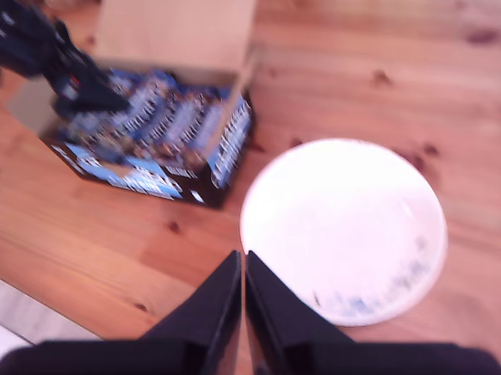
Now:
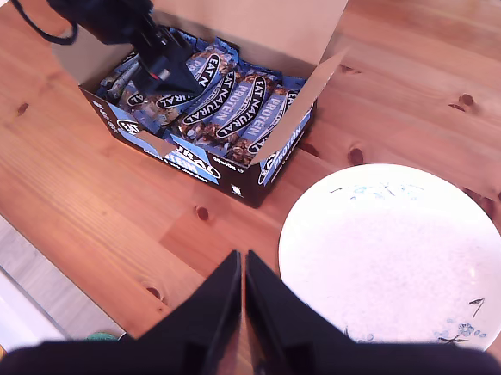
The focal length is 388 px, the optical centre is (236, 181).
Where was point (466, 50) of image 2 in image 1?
[373, 35]
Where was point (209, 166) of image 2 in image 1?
[166, 178]
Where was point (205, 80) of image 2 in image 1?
[149, 108]
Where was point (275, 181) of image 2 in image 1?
[233, 184]
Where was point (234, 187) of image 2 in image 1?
[194, 194]
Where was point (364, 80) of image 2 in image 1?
[292, 79]
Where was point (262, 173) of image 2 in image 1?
[214, 173]
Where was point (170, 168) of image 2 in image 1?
[137, 194]
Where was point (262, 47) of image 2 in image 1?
[193, 69]
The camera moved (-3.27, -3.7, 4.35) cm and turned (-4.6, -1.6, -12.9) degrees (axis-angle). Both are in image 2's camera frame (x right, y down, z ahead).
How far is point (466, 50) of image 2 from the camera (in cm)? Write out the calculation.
Match in image 1: (373, 35)
Lens distortion: small
Without the rotation = (373, 35) rotated by (4.6, 1.6, 12.9) degrees = (424, 34)
Shift in x = 424 - 466 = -42 px
Pixels from centre = 424 - 236 = 188 px
Depth = (focal length × move right - pixels from centre × move ahead) / shift = (388 × (-3.27) - 188 × 4.35) / (-42) = (-1268.76 - 817.8) / (-42) = -2086.56 / (-42) = 49.7 cm
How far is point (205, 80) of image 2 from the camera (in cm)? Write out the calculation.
Match in image 1: (149, 108)
Lens distortion: small
Without the rotation = (149, 108) rotated by (4.6, 1.6, 12.9) degrees = (181, 59)
Shift in x = 181 - 205 = -24 px
Pixels from centre = 181 - 236 = -55 px
Depth = (focal length × move right - pixels from centre × move ahead) / shift = (388 × (-3.27) - (-55) × 4.35) / (-24) = (-1268.76 - (-239.25)) / (-24) = -1029.51 / (-24) = 42.9 cm
